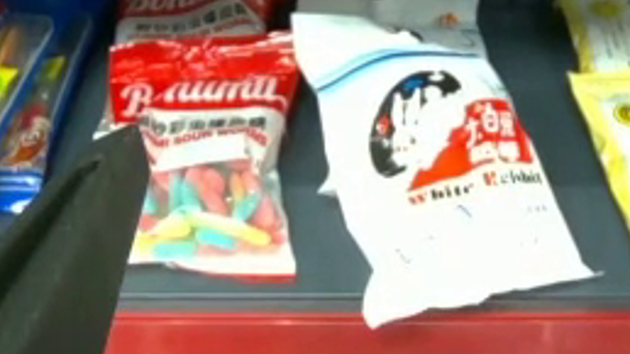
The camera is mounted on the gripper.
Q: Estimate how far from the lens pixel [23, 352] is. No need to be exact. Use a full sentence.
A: The distance between the lens and pixel [23, 352] is 9 cm.
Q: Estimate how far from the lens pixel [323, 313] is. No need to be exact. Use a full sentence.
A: The distance between the lens and pixel [323, 313] is 44 cm.
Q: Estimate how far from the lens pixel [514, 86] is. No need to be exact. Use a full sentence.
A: The distance between the lens and pixel [514, 86] is 55 cm.
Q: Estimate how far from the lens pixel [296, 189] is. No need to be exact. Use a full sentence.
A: The distance between the lens and pixel [296, 189] is 50 cm.
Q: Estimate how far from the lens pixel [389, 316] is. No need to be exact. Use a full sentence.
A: The distance between the lens and pixel [389, 316] is 42 cm.
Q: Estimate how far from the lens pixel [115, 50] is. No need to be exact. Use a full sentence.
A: The distance between the lens and pixel [115, 50] is 55 cm.
